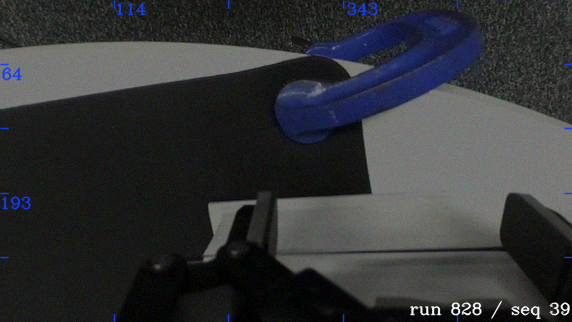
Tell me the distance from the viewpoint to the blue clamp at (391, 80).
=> The camera is 5.9 in from the blue clamp at (391, 80).
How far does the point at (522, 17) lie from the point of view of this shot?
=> Maybe 32.2 in.
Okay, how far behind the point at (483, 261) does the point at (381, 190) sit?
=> It's 1.5 in deeper.
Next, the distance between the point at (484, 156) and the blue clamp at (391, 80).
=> Close to 2.9 in.
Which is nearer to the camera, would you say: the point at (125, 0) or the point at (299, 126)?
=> Pretty sure it's the point at (299, 126).
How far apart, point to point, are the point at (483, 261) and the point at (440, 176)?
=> Estimated: 1.8 in.
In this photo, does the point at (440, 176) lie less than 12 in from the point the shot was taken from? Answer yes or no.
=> Yes
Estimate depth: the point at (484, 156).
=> Roughly 7.4 in from the viewpoint.
